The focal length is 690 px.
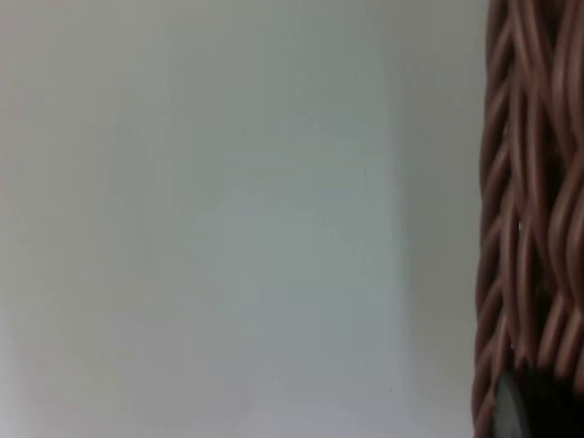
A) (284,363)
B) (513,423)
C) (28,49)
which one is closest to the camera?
(513,423)

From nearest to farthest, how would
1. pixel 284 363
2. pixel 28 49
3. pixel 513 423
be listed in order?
pixel 513 423
pixel 28 49
pixel 284 363

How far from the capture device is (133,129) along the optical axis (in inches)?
9.38

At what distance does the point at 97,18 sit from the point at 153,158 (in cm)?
4.9

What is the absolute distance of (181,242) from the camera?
9.81 inches

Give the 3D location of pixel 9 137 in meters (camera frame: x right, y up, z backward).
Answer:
(-0.091, 0.026, -0.225)

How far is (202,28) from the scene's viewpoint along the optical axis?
24.2 centimetres

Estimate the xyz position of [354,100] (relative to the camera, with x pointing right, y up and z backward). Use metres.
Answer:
(0.024, 0.045, -0.262)

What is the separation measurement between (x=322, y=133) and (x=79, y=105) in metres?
0.087

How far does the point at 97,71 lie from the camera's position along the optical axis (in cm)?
23.2

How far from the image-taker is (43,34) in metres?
0.225

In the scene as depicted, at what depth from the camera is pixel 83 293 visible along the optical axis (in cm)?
24.0

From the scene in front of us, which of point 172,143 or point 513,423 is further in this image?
point 172,143

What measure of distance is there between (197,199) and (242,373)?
0.070m

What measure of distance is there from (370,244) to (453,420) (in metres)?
0.093

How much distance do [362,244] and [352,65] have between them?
69mm

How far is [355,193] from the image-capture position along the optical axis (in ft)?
0.882

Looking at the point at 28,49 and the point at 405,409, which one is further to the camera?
the point at 405,409

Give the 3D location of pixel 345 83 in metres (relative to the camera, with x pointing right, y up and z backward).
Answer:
(0.020, 0.051, -0.260)

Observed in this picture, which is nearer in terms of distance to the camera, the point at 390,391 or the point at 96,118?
the point at 96,118

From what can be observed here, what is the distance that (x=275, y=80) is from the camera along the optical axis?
25.2 cm

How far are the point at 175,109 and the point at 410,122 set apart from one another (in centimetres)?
9.2

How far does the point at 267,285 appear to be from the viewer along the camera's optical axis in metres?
0.263
